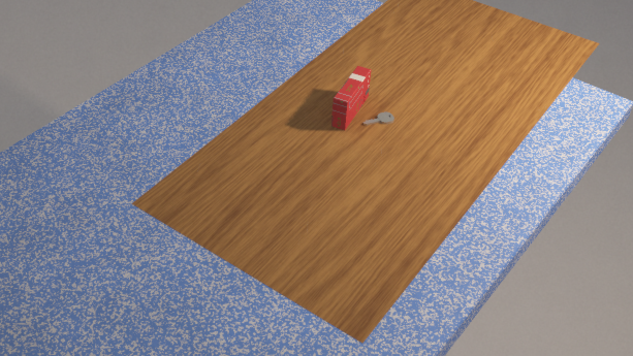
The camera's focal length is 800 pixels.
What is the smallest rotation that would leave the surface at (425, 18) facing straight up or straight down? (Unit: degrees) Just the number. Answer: 0
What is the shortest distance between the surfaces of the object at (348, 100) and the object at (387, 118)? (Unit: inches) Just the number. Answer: 0.6
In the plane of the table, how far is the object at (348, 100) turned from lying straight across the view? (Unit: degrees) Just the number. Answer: 65
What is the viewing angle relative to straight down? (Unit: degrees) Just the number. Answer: 47
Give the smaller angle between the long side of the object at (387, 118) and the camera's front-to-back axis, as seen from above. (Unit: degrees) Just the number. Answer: 64
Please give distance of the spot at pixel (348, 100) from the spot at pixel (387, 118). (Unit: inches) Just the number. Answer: 2.9
